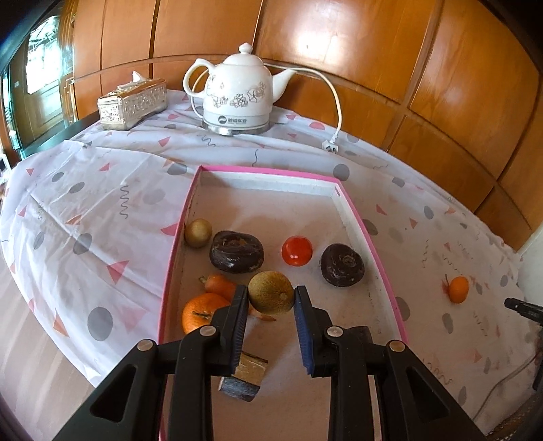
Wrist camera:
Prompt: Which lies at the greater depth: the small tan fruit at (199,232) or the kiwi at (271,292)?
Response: The small tan fruit.

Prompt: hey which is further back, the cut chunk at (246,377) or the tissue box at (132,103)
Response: The tissue box.

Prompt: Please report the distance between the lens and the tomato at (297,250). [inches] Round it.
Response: Approx. 7 inches.

